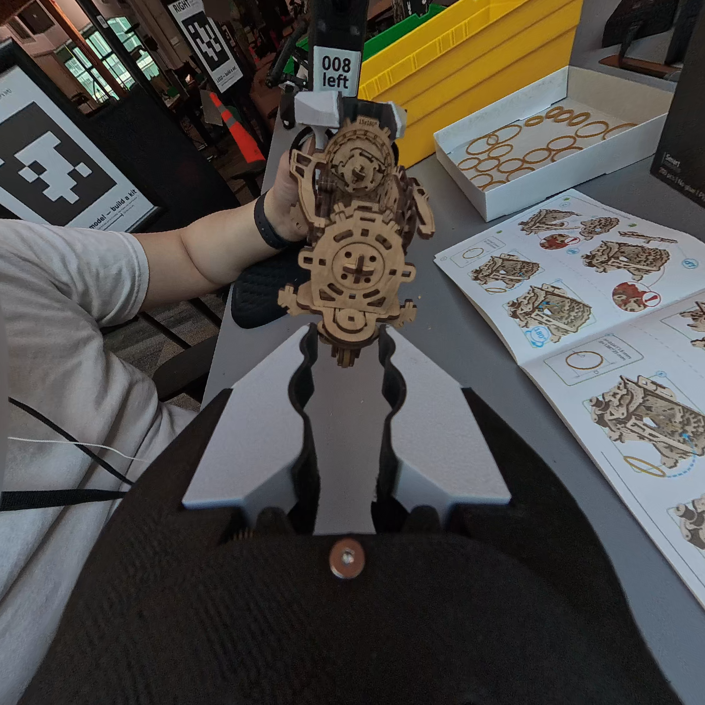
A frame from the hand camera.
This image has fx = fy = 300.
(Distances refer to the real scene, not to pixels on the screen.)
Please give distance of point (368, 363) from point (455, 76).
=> approximately 0.388 m
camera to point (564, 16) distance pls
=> approximately 0.354 m
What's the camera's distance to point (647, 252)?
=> approximately 0.208 m
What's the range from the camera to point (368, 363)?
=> approximately 0.267 m
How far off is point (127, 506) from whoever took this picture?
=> approximately 0.062 m
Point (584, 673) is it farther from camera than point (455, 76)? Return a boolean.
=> false
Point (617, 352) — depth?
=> approximately 0.184 m
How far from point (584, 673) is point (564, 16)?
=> approximately 0.589 m
